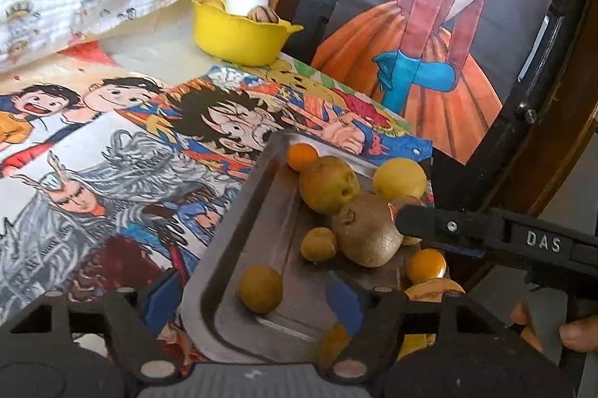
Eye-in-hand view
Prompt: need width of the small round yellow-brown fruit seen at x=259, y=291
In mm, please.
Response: It measures about 27 millimeters.

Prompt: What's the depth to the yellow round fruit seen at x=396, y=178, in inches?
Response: 12 inches from the camera.

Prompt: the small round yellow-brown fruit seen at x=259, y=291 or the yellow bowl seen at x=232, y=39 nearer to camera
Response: The closer one is the small round yellow-brown fruit.

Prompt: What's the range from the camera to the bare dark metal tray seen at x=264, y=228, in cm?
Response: Roughly 26 centimeters from the viewpoint.

